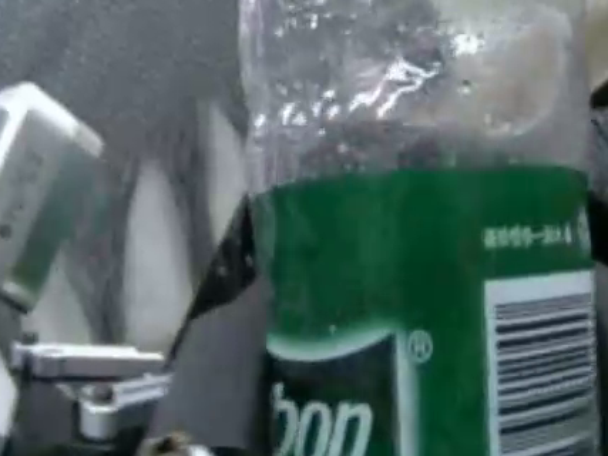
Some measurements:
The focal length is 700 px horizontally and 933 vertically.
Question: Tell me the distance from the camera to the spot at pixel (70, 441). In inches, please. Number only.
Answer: 7.6

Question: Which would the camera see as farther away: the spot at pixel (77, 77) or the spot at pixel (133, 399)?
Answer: spot at pixel (77, 77)

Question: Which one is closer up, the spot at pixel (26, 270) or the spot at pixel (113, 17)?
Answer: spot at pixel (26, 270)

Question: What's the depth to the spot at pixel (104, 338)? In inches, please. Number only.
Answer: 19.2

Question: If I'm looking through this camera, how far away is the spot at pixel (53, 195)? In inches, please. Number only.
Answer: 8.0

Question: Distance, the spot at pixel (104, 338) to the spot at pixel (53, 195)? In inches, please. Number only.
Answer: 11.7

